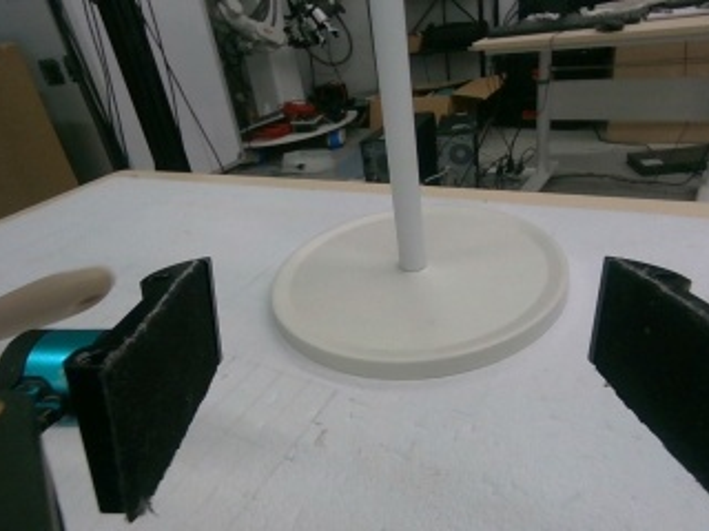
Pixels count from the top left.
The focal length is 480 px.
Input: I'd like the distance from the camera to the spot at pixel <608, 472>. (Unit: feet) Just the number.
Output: 0.6
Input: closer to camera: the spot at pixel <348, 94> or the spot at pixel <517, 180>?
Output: spot at pixel <517, 180>
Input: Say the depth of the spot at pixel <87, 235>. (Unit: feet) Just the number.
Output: 1.8
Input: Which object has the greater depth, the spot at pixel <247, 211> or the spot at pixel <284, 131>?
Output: spot at pixel <284, 131>
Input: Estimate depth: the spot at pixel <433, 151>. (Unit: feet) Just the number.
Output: 6.6
